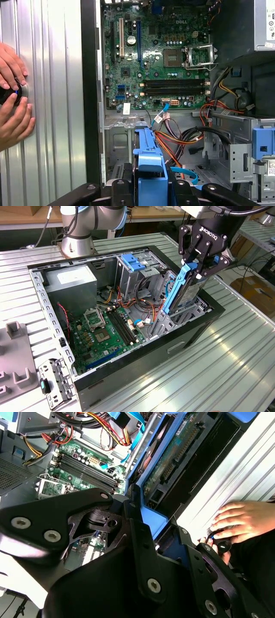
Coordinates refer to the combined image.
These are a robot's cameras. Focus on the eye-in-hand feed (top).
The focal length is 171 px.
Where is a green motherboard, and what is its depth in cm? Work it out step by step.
Pixel: (159, 55)
Edges: (156, 11), (157, 108)
Span in pixels = sqrt((157 - 156)**2 + (108 - 11)**2) = 97 px
Physical span ~ 22.7 cm
Distance = focal length * physical span / span in pixels = 171 * 22.7 / 97 = 40.0 cm
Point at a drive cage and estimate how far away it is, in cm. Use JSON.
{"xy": [232, 146], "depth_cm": 25.8}
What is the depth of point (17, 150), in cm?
41.6
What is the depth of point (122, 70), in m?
0.395
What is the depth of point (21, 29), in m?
0.404
